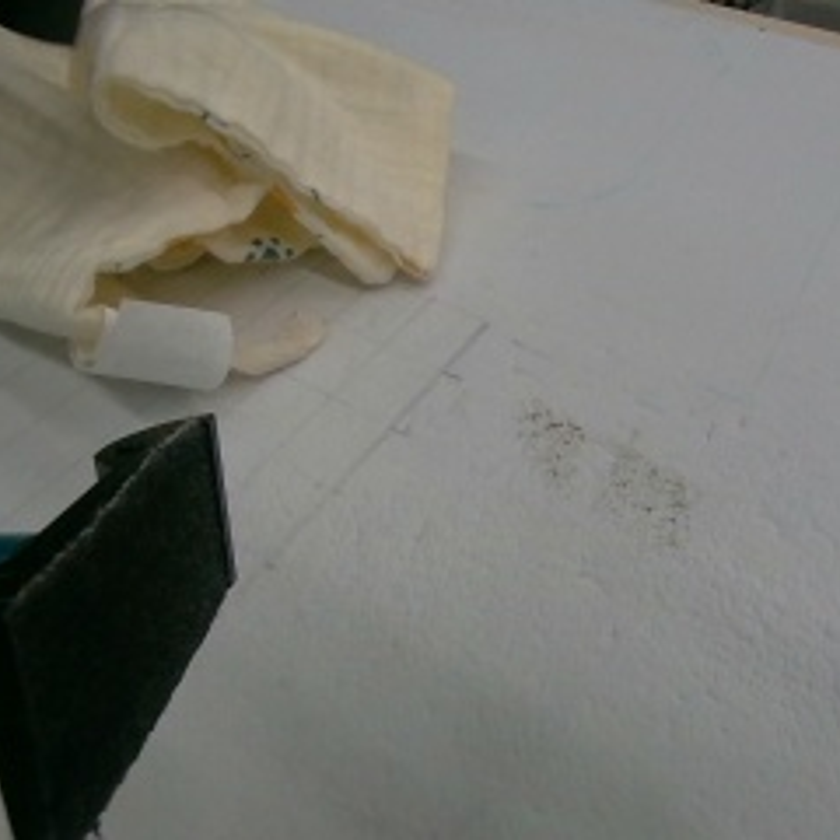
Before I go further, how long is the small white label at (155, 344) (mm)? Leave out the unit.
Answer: 30
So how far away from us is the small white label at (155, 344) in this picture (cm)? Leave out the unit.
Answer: 18.3
